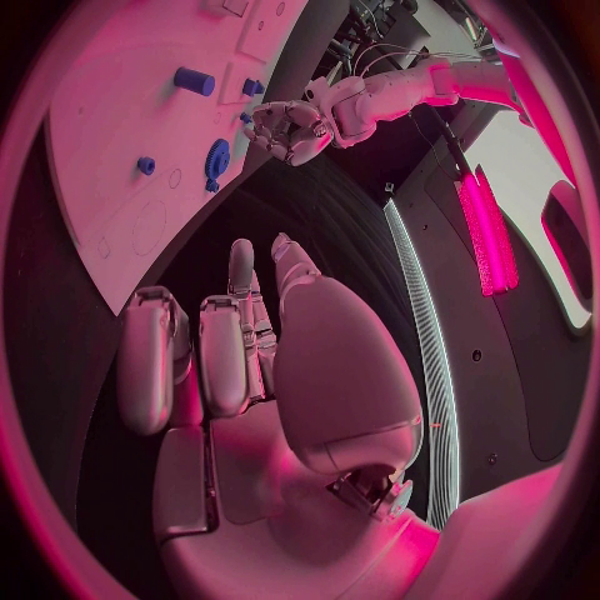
the point at (194,144) observed depth - 17.9 cm
the point at (225,155) observed depth - 24.5 cm
the point at (179,143) observed depth - 15.0 cm
the point at (211,158) observed depth - 22.0 cm
the point at (154,225) observed depth - 17.6 cm
the point at (168,189) observed depth - 17.3 cm
